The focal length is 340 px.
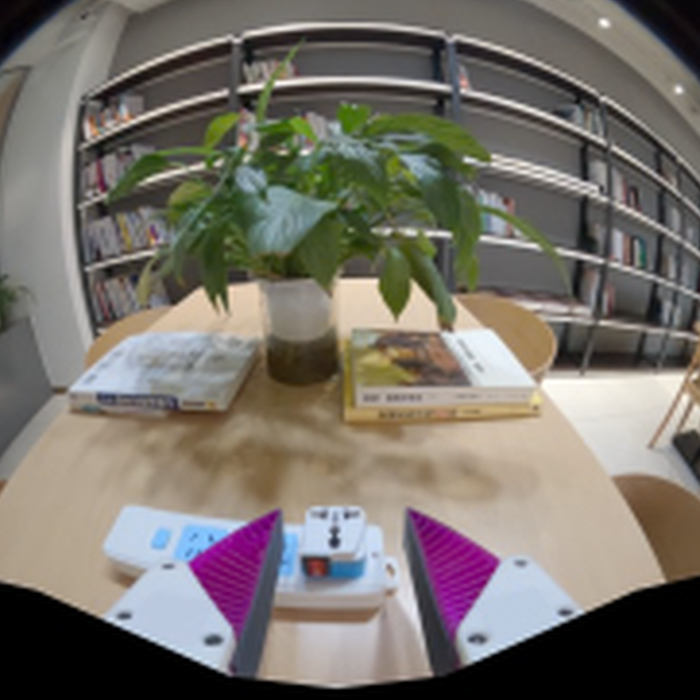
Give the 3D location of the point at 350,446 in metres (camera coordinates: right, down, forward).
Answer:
(0.000, 0.091, 0.312)

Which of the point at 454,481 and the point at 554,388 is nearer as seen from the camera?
the point at 454,481

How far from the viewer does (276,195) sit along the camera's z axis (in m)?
0.236

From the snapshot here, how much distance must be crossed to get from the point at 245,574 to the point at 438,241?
1.930 metres

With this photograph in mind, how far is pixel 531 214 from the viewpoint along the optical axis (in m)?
1.796

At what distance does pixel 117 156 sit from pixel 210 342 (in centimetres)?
183.1

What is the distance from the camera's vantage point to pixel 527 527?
0.216 metres

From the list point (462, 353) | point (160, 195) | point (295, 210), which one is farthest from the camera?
point (160, 195)

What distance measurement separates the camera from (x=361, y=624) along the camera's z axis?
0.514 feet

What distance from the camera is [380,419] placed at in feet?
1.129

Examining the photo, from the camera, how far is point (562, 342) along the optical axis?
2151 millimetres

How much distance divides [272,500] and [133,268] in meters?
2.186

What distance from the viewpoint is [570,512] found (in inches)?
8.73

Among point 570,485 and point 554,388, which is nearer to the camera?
point 570,485

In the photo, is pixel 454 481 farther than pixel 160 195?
No

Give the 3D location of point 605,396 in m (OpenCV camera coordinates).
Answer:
(1.641, 0.247, 1.684)

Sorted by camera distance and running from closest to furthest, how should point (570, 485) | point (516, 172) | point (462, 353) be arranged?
point (570, 485) → point (462, 353) → point (516, 172)

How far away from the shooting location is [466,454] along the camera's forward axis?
0.299 meters

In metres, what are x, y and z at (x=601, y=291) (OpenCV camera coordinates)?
(1.615, -0.417, 1.696)

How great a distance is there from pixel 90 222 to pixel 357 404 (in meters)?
2.213

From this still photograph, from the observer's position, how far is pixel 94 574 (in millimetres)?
156

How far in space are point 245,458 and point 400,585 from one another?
182mm

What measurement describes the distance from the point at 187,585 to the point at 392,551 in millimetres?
169
